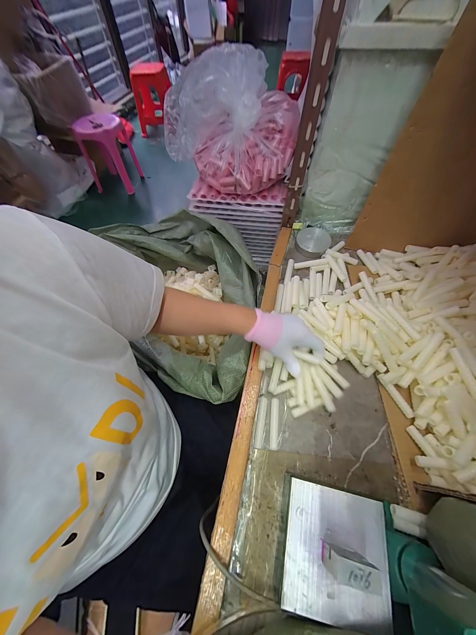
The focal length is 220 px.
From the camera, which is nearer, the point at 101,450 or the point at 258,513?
the point at 101,450

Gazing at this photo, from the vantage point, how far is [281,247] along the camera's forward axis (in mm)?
554

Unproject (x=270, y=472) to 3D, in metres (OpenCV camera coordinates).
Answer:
(0.051, 0.242, 0.350)

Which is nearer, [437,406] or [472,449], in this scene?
[472,449]

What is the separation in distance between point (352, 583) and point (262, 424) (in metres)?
0.19

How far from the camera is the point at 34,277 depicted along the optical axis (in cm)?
16.7

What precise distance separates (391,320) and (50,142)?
2.62 meters

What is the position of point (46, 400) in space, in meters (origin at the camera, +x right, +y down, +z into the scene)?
(-0.150, 0.065, 0.175)

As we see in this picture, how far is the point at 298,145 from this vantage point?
0.45 metres

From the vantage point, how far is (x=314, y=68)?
37.0 centimetres

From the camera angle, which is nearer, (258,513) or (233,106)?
(258,513)

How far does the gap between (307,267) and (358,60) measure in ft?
1.15

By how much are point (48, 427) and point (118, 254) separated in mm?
188

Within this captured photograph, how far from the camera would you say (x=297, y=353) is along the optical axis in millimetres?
400

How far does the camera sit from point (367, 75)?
0.39m

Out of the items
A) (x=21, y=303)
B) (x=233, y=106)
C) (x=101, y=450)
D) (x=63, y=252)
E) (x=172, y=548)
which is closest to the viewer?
(x=21, y=303)

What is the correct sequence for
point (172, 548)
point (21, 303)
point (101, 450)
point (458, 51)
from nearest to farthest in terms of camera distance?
point (21, 303) < point (101, 450) < point (458, 51) < point (172, 548)

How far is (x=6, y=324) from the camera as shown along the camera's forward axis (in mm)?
155

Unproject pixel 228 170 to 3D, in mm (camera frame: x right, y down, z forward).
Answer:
(-25, -385, 584)

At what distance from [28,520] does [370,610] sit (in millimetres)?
357

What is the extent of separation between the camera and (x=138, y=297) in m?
0.31

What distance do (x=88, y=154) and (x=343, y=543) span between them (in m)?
2.45

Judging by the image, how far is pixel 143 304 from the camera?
31.9 cm
